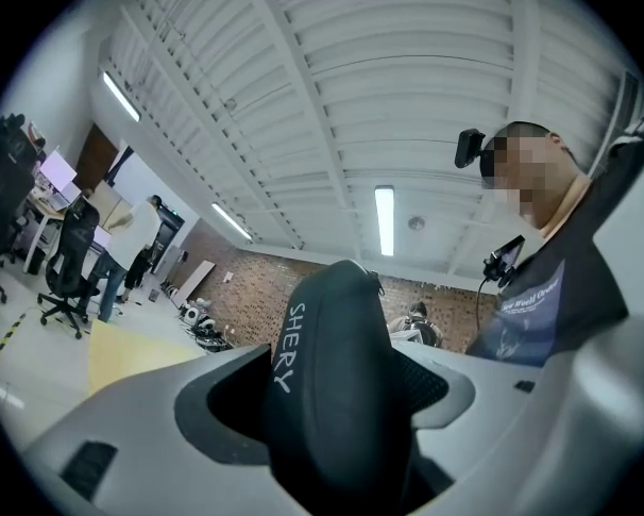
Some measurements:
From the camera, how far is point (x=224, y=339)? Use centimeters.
314.1
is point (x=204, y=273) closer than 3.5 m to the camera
no
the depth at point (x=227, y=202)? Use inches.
133.8
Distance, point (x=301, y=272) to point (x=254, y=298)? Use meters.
1.265
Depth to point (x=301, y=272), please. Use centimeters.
344.7
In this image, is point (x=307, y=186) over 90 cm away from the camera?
yes
